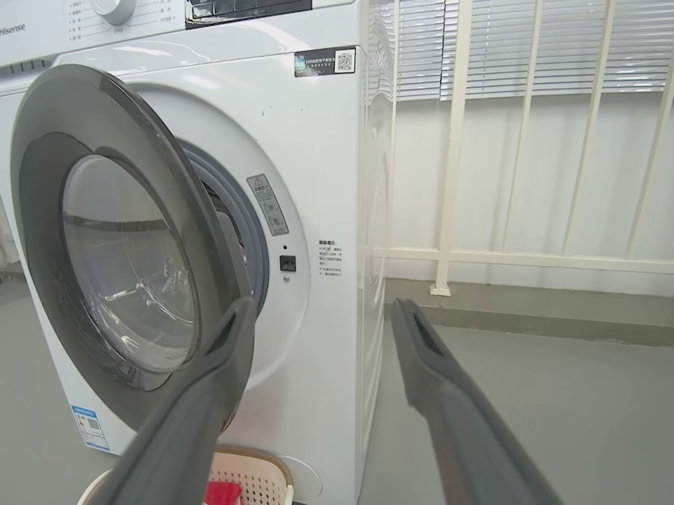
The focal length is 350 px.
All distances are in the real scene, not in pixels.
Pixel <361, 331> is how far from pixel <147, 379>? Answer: 32.7 centimeters
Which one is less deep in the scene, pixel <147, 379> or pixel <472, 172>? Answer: Pixel <147, 379>
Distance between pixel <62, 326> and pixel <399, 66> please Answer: 106.0 centimeters
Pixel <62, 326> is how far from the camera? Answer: 51.3 centimeters
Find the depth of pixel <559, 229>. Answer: 119.8 centimeters
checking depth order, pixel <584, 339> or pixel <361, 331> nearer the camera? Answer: Pixel <361, 331>
